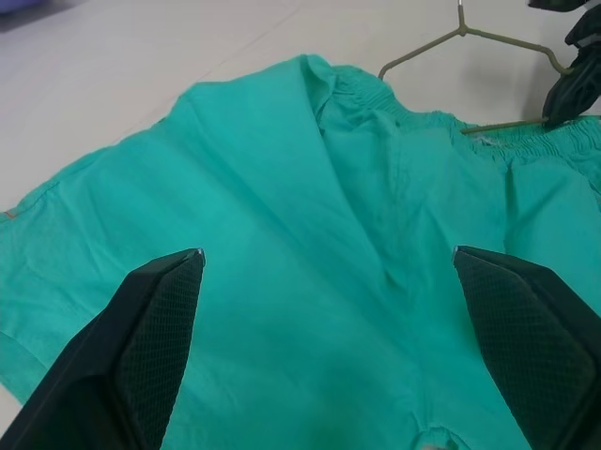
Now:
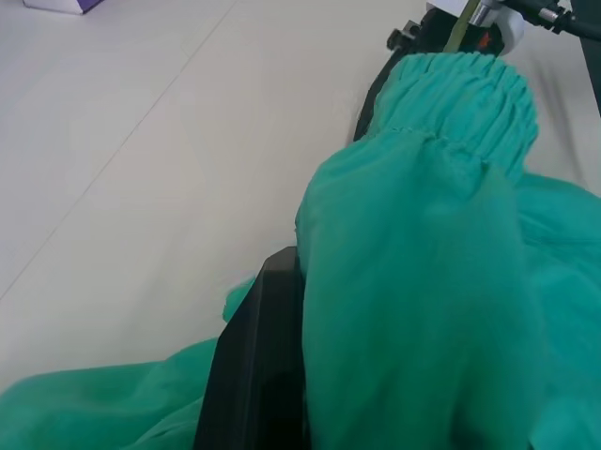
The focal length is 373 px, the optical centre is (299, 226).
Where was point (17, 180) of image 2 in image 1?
[98, 93]
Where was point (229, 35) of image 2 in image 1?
[304, 20]
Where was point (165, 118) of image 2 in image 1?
[233, 73]
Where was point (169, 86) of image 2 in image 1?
[242, 49]
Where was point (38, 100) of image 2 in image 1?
[128, 37]
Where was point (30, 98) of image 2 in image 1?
[122, 34]
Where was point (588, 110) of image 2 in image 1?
out of view
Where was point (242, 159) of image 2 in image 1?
hidden
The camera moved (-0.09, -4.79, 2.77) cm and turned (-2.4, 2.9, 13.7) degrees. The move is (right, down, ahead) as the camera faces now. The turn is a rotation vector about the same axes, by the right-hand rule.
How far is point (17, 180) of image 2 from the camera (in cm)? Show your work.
Same point in image 1: (98, 93)
Lens distortion: small
Without the rotation = (98, 93) rotated by (2.4, -2.9, -13.7) degrees = (41, 127)
Parallax in y = 127 - 180 = -53 px
Pixels from centre = 127 - 226 = -99 px
Depth = (focal length × move down - pixels from centre × move ahead) / parallax = (373 × (-4.79) - (-99) × 2.77) / (-53) = (-1786.67 - (-274.23)) / (-53) = -1512.44 / (-53) = 28.5 cm
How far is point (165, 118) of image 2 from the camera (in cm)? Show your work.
Same point in image 1: (233, 73)
Lens distortion: small
Without the rotation = (233, 73) rotated by (2.4, -2.9, -13.7) degrees = (175, 75)
Parallax in y = 75 - 118 = -43 px
Pixels from centre = 75 - 226 = -151 px
Depth = (focal length × move down - pixels from centre × move ahead) / parallax = (373 × (-4.79) - (-151) × 2.77) / (-43) = (-1786.67 - (-418.27)) / (-43) = -1368.4 / (-43) = 31.8 cm
